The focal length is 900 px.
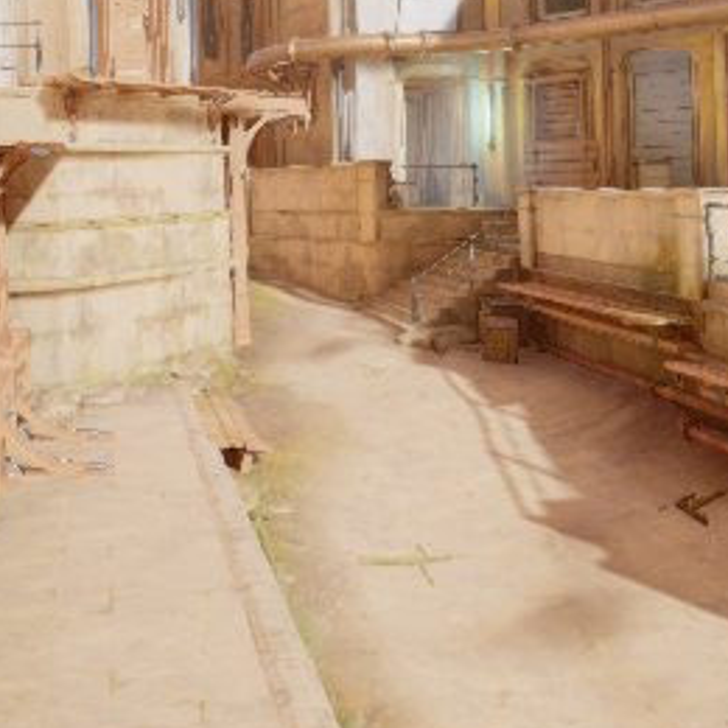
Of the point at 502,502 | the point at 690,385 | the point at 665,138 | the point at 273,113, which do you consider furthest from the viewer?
the point at 665,138

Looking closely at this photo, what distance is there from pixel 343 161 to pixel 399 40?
3212 mm

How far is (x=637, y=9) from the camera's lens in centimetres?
1946

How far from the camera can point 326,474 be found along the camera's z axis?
42.2 ft

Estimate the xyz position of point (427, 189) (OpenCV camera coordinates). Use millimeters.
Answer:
(1674, -5035, 25383)

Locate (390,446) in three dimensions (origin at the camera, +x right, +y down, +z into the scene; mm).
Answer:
(277, 1072, 13725)

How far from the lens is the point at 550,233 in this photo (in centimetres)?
1670

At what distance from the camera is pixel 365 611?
10.0 metres

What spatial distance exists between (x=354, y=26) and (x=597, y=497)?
13.7m

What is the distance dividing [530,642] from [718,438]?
164 inches

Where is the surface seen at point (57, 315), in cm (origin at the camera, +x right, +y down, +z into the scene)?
(-488, -78, 1374)

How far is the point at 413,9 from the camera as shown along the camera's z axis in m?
21.7

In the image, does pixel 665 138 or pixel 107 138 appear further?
pixel 665 138

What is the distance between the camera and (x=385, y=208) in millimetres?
20665

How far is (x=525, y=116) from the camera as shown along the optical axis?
22356mm

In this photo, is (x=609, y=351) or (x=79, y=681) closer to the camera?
(x=79, y=681)

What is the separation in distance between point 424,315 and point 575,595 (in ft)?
27.1

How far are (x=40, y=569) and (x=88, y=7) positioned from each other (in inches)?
446

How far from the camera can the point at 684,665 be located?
9.51m

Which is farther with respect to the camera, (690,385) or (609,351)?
(609,351)

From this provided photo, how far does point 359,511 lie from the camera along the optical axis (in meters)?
12.0

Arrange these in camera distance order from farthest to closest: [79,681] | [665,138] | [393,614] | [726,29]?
[665,138] > [726,29] > [393,614] > [79,681]

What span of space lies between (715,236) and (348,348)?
22.8 ft
